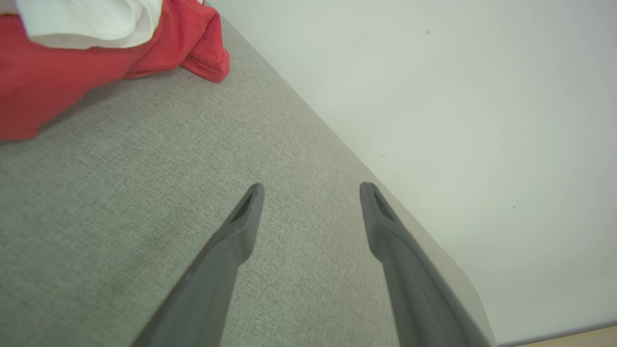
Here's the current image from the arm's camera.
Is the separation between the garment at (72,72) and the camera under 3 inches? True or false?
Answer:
false
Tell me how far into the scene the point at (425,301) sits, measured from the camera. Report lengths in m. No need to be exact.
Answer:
0.06 metres
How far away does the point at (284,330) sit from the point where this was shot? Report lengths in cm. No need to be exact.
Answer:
18 centimetres
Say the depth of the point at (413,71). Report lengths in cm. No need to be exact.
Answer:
53 centimetres
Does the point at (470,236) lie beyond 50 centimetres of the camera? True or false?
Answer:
true
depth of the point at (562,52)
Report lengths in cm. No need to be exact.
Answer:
45 centimetres
